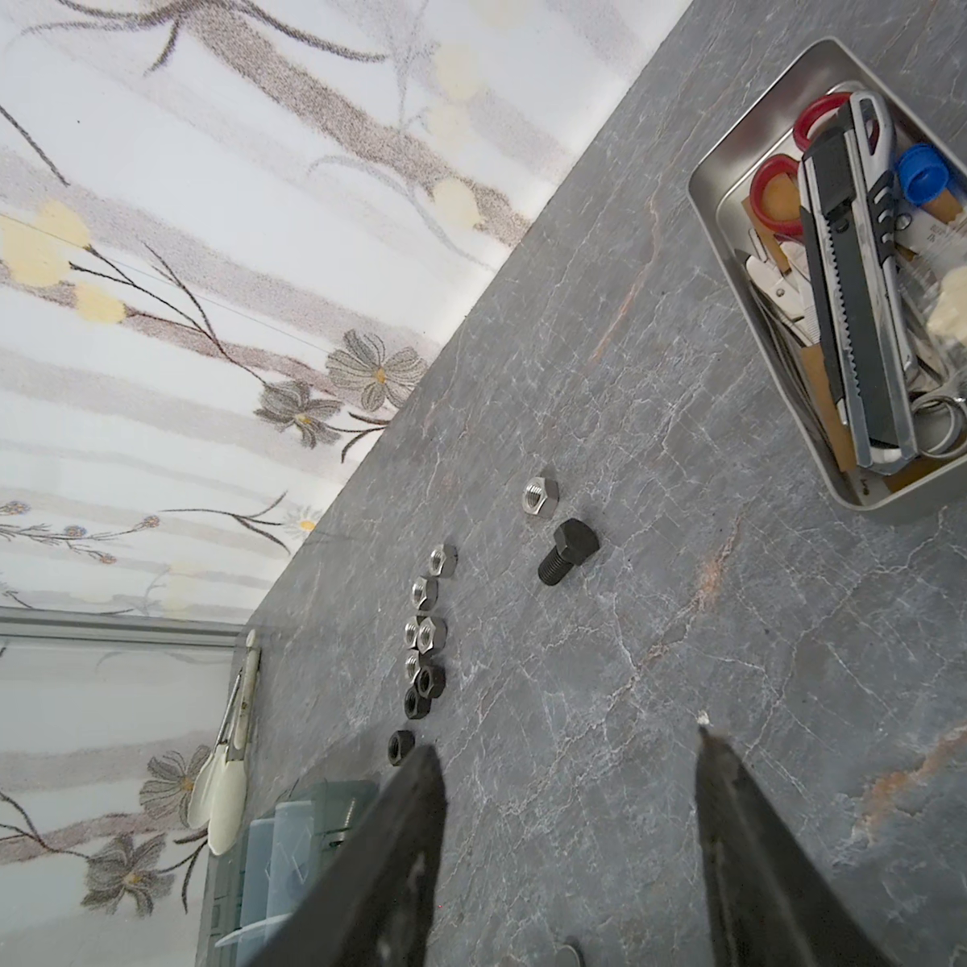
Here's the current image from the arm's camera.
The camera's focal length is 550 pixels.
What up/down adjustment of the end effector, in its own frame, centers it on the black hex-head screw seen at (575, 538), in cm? down by 8.9
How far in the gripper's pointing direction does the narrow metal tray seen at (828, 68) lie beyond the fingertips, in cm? 24.4
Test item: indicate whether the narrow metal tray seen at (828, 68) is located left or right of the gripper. right
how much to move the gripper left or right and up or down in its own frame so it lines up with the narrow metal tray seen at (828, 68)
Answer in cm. right by 12.6 and up by 12.7
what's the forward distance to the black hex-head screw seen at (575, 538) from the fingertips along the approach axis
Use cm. 19.9
